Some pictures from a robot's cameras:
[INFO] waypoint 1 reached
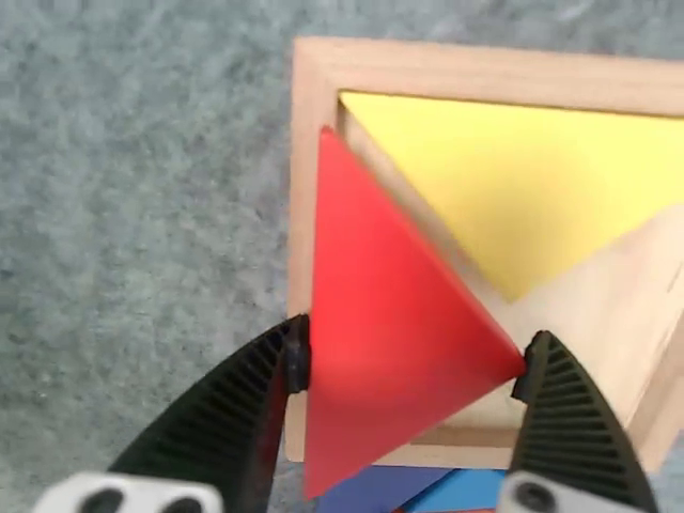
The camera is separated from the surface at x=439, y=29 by 11 cm.
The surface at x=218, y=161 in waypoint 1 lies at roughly 12 cm from the camera.
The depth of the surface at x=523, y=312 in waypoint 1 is 14 cm.
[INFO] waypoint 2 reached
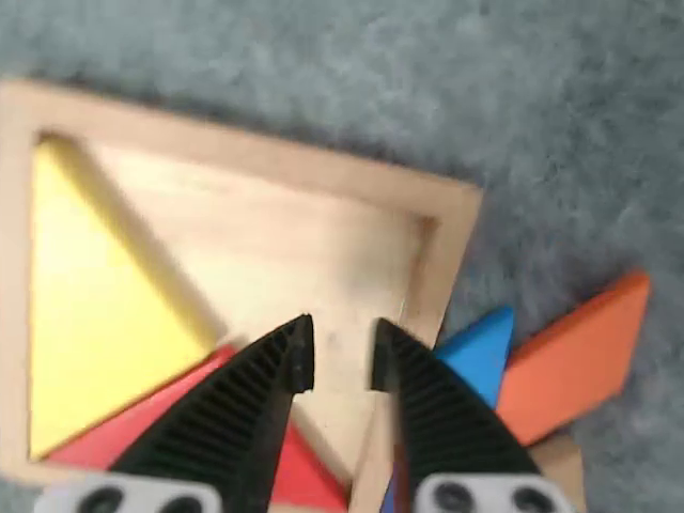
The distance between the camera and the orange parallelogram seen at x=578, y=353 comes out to 14 cm.
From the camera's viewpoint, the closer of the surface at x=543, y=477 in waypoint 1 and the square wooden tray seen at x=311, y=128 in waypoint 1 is the surface at x=543, y=477 in waypoint 1.
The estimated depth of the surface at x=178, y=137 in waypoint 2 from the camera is 12 cm.
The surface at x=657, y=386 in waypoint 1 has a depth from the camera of 16 cm.
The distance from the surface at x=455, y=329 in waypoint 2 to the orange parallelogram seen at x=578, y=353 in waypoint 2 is 4 cm.
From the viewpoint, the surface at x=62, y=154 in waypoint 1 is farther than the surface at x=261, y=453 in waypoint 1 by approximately 3 cm.
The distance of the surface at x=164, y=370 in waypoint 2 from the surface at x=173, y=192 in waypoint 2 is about 5 cm.
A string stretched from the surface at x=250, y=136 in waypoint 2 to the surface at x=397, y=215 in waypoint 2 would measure 5 cm.
